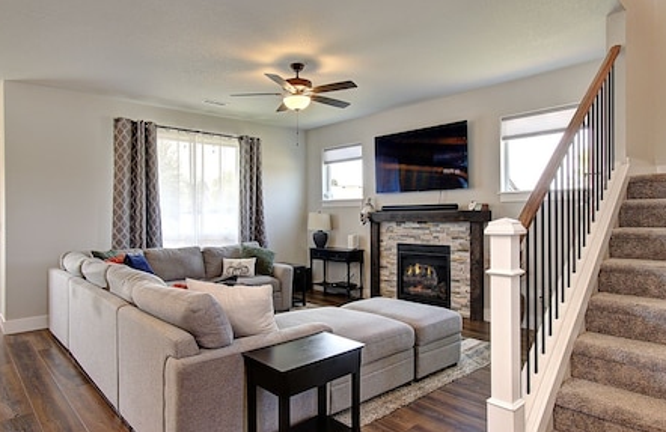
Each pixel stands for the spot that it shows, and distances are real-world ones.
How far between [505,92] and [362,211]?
2506 mm

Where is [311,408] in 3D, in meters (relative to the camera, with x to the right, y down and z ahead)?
(-0.13, 1.11, 2.51)

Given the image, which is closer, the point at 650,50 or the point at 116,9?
the point at 116,9

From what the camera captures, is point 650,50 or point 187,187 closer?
point 650,50

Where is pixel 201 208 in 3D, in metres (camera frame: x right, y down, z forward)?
(-1.91, -0.11, 6.24)

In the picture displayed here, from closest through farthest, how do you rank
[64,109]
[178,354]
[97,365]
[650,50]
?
[178,354] → [97,365] → [650,50] → [64,109]

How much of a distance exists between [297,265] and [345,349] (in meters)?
4.54

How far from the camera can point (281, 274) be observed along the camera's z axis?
569cm

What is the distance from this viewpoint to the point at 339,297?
659 cm

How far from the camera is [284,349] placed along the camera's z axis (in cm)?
228

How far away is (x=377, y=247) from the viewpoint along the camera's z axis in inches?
245

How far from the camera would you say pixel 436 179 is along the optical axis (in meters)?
5.66

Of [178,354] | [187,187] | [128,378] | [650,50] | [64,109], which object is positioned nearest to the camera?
[178,354]

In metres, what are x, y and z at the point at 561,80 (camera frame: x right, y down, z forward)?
(2.38, -1.42, 4.61)

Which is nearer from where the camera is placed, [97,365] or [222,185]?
[97,365]

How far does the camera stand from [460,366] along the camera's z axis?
11.9 ft

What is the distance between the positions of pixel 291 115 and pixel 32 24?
3632 mm

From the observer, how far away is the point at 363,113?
6.49 metres

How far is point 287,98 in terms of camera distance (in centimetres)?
408

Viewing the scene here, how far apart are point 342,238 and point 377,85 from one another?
2.78 metres

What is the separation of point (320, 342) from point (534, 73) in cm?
388

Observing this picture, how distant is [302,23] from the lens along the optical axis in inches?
133

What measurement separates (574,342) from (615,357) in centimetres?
19
